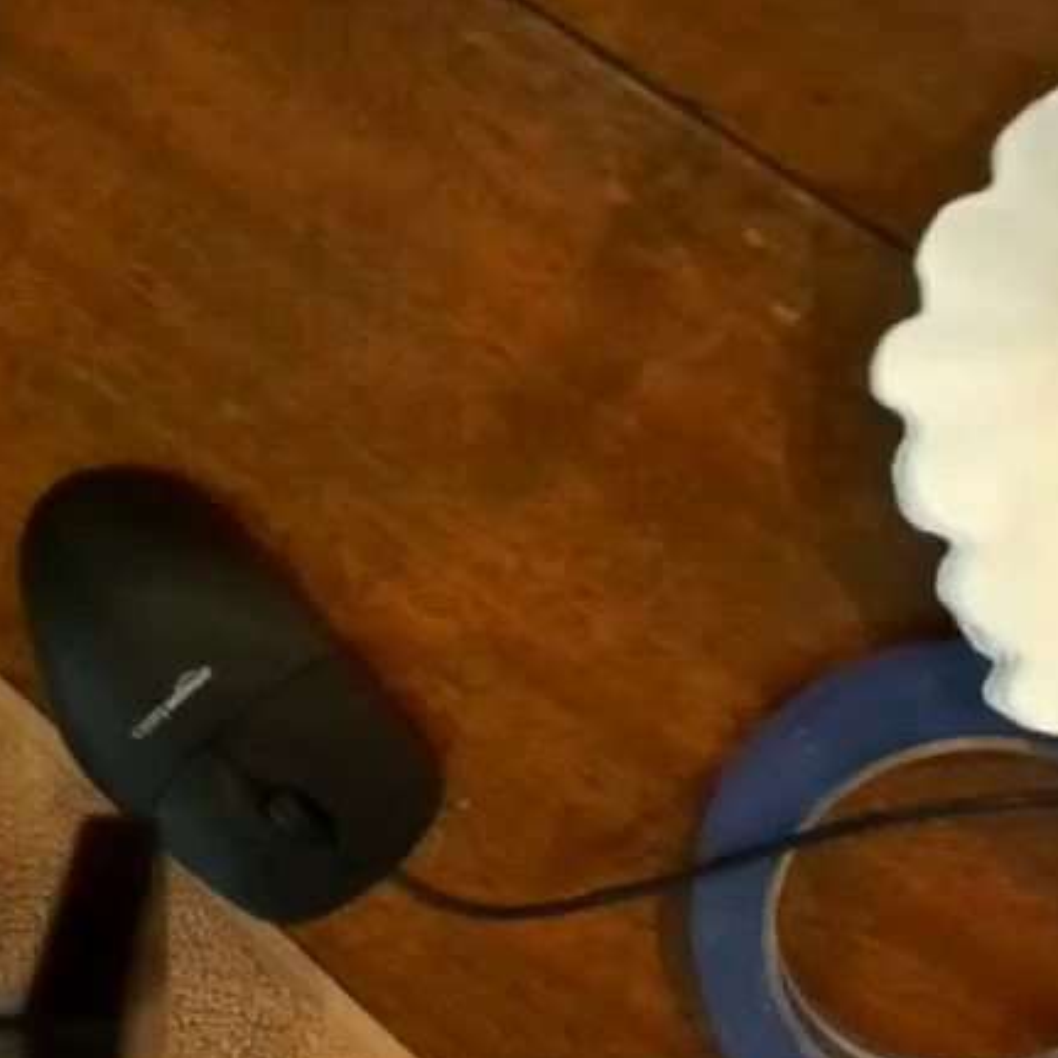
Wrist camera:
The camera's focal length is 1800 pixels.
how far away is the black mouse from the camera in this shot
36 cm
How long is the black mouse at its longest point?
11 cm
How wide is the black mouse where the fingers would close on it?
6 cm
